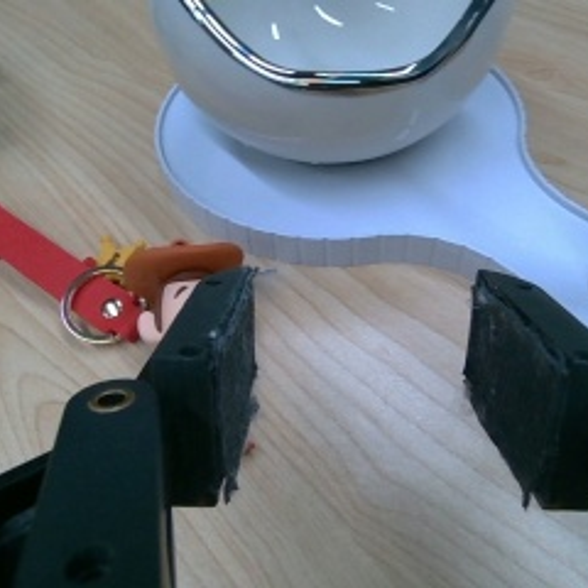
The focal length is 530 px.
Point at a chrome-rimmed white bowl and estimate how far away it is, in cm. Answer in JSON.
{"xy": [327, 79], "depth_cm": 16.3}
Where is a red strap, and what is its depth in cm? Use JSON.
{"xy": [52, 268], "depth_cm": 20.0}
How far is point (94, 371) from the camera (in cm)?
18.4
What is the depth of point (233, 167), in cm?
22.6
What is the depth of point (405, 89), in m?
0.166
